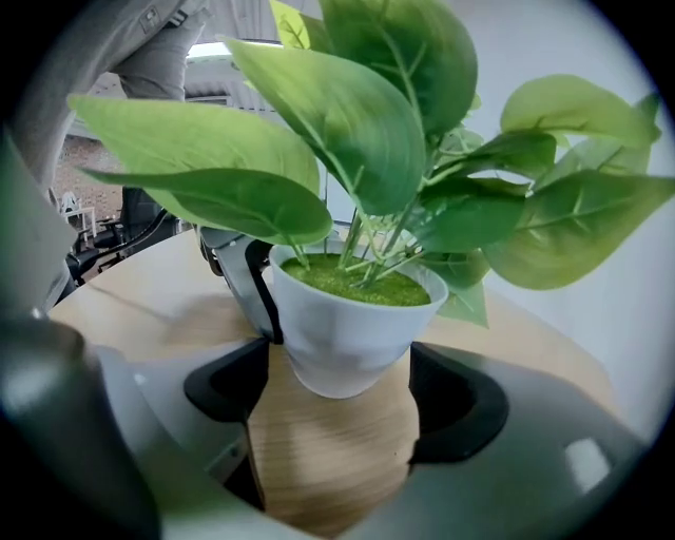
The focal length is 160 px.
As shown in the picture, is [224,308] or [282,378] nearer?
[282,378]

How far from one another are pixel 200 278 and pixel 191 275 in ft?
0.082

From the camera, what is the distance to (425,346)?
0.068m

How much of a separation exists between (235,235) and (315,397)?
0.140 metres

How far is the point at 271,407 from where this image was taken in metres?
0.085

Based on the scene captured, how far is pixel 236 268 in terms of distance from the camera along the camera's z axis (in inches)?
4.36

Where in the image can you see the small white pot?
(349, 327)

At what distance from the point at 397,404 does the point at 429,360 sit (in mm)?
82

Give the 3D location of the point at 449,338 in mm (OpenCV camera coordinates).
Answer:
(155, 98, 180)

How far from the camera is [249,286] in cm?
11.0

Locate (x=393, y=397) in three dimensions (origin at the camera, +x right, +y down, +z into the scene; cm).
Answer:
(4.7, 10.7, 10.5)

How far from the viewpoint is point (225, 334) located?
13.6cm

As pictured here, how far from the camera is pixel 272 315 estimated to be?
0.351 ft

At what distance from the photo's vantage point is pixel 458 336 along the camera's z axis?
18.2 cm

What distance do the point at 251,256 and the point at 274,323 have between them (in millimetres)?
55

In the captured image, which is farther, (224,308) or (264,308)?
(224,308)

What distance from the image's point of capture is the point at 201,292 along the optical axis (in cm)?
18.7

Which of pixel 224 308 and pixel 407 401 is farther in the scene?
pixel 224 308
